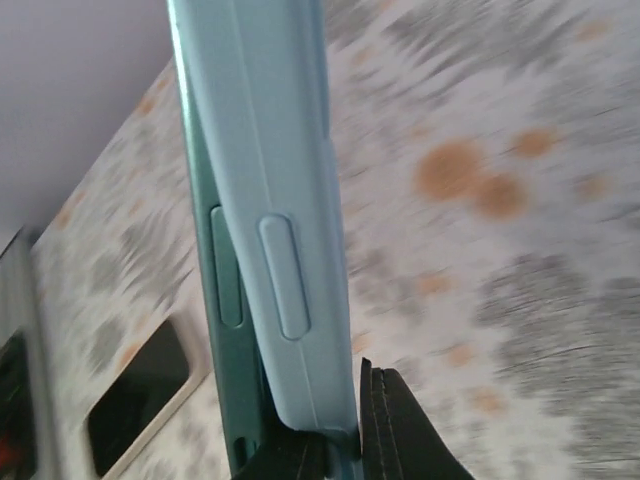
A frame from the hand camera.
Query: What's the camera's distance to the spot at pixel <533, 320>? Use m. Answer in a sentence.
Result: From the viewpoint of this photo, the spot at pixel <533, 320> is 0.222 m away.
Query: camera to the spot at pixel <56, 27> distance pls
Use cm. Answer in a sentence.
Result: The distance between the lens and the spot at pixel <56, 27> is 57.1 cm.
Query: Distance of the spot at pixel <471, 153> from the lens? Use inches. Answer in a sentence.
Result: From where the picture was taken, the spot at pixel <471, 153> is about 10.9 in away.
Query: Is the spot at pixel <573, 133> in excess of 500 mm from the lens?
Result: no
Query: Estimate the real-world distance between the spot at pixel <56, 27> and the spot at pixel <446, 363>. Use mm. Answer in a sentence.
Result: A straight line from the spot at pixel <56, 27> to the spot at pixel <446, 363> would be 631 mm long.
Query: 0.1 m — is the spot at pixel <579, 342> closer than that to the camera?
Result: no
